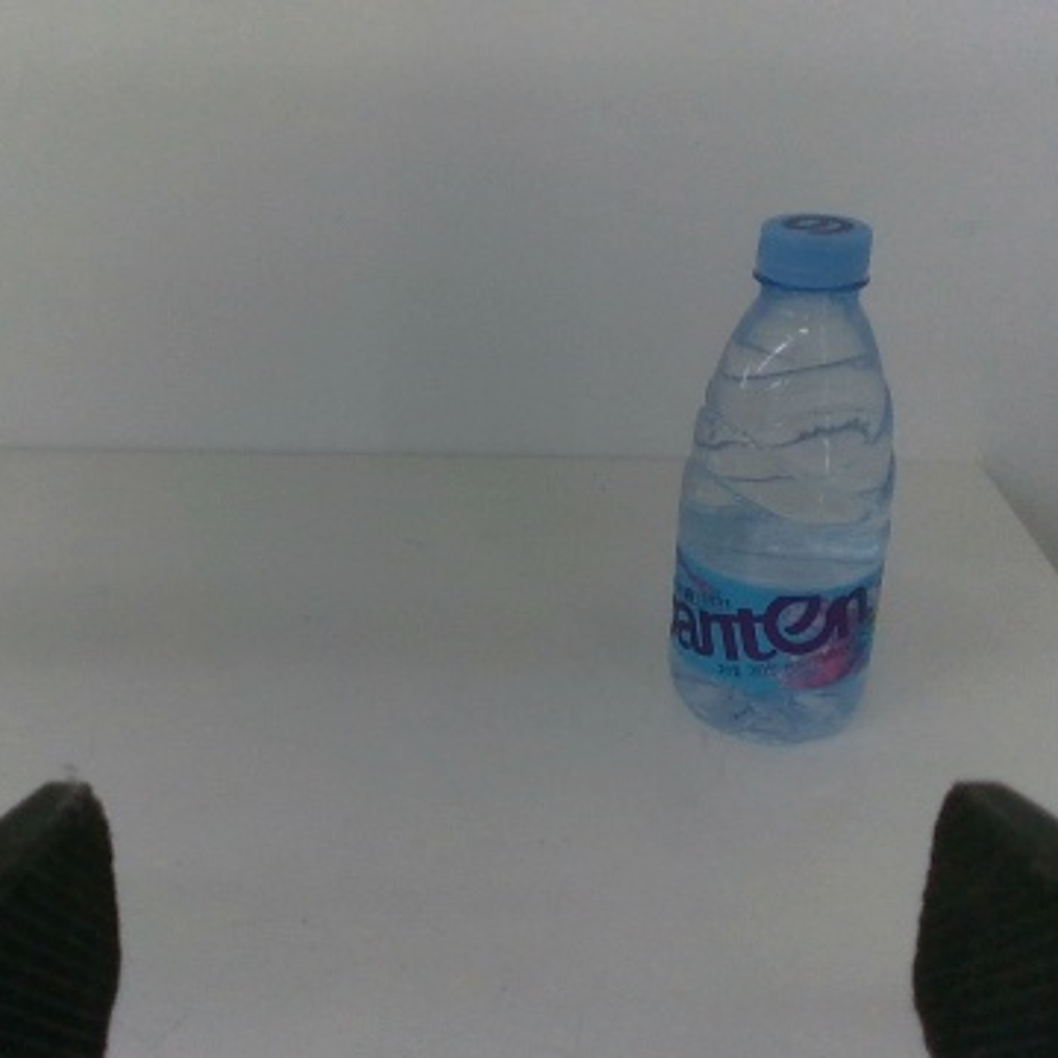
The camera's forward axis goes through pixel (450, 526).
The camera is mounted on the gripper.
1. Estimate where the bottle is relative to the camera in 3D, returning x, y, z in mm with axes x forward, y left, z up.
(406, -103, 10)
